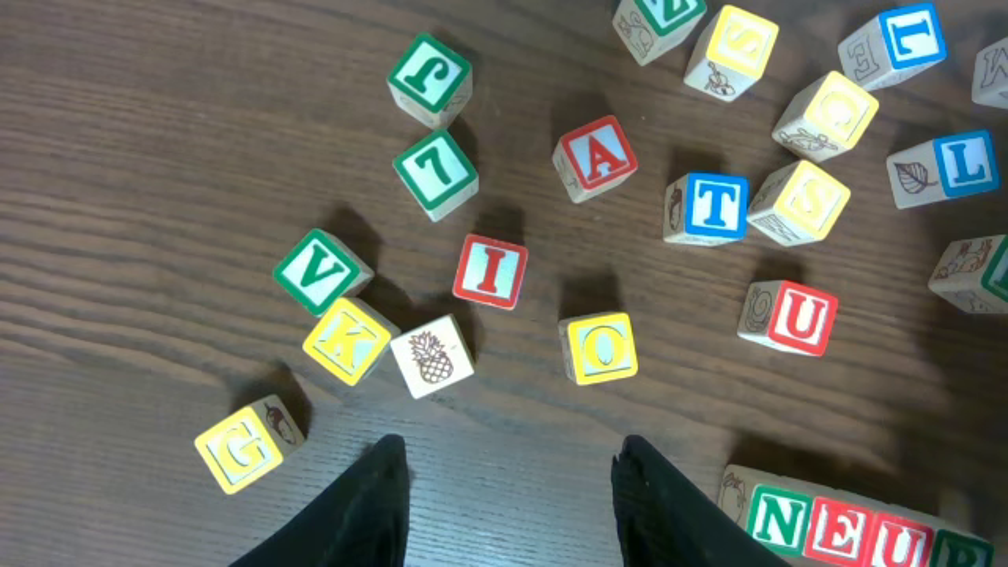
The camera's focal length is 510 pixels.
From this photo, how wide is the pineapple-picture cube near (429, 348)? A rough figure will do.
3 cm
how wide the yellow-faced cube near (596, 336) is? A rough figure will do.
3 cm
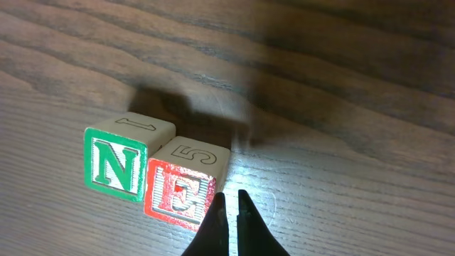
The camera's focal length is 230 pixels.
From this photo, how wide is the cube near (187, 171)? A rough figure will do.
3 cm
